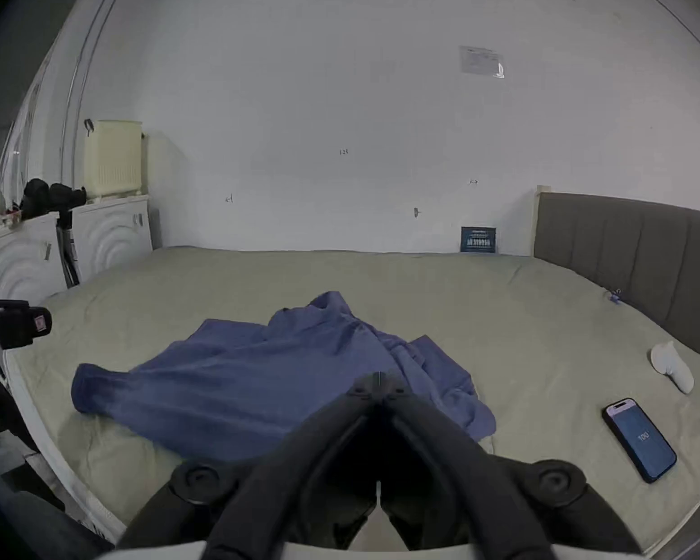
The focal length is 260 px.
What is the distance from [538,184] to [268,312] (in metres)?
1.29

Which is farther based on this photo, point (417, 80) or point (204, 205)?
point (204, 205)

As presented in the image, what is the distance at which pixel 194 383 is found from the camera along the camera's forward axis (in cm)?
32.7

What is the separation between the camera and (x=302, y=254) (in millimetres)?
1140

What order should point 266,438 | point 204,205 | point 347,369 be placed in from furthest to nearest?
point 204,205 → point 347,369 → point 266,438

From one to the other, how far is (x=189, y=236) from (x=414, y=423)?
1.69 m

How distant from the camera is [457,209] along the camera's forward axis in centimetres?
108.6

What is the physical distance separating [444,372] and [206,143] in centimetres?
156.1

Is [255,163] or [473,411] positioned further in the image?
[255,163]

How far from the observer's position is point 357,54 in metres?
0.91

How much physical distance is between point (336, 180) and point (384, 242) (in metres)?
0.37

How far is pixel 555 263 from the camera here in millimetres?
784

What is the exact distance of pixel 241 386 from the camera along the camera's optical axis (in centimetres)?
33.3

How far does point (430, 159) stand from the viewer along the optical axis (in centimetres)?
103.6

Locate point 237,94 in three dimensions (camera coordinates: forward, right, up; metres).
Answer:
(1.065, -0.645, 0.975)

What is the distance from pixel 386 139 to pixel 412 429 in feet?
3.92

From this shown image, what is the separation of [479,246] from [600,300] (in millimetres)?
709

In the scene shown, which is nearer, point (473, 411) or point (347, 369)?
point (473, 411)

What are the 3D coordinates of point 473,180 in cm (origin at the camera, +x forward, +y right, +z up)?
(102.8, 56.6, 46.1)

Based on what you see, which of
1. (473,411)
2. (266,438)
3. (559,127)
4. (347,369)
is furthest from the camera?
(559,127)

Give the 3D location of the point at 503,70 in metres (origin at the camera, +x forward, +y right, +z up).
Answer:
(0.804, 0.717, 1.026)

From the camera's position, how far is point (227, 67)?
1.02m

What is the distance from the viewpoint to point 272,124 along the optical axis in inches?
43.16
